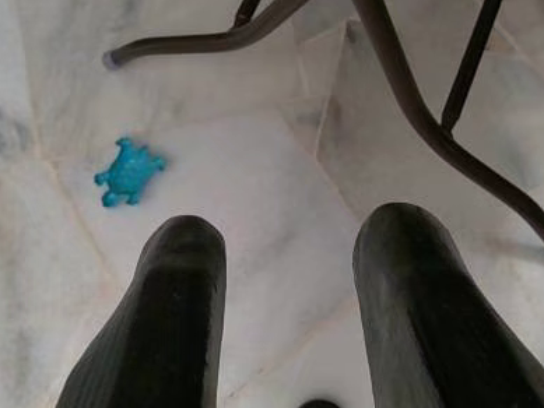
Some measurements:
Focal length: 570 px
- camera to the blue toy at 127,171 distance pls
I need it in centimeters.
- About 71.5 cm.
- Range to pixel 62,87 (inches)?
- Roughly 30.4 in from the viewpoint.
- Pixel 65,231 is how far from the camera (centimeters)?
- Looks like 71.2 cm.
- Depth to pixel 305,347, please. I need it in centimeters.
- It's roughly 66.6 cm from the lens.
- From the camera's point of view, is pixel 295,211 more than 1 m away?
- no
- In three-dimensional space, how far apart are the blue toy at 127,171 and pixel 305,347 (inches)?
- Roughly 12.1 in in a straight line.
